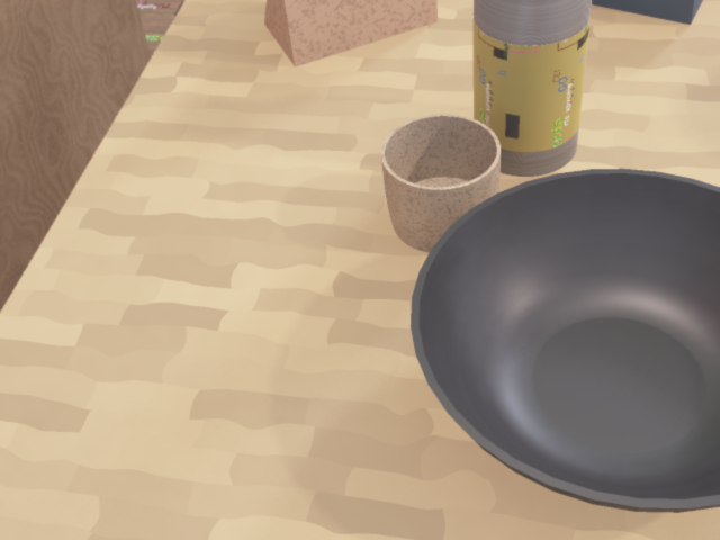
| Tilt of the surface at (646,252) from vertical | 45 deg |
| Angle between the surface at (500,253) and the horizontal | 54 deg |
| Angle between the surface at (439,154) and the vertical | 3 deg |
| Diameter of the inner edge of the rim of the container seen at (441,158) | 48 millimetres |
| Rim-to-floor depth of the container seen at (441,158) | 34 millimetres |
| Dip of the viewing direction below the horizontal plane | 46 deg |
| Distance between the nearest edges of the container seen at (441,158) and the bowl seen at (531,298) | 15 millimetres |
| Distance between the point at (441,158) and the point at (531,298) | 90 millimetres |
